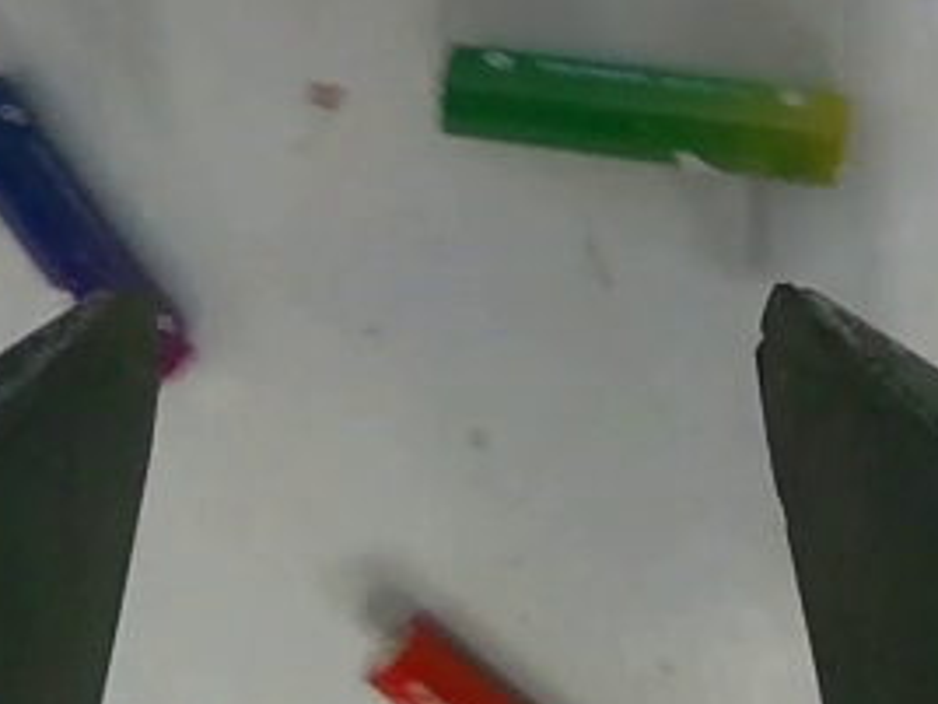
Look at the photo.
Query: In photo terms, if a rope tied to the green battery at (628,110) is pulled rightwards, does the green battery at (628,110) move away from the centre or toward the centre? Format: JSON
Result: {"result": "away from the centre"}
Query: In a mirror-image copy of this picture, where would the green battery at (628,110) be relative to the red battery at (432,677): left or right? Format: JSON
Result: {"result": "left"}
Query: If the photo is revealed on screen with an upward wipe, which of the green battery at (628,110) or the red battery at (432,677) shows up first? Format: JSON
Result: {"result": "the red battery"}
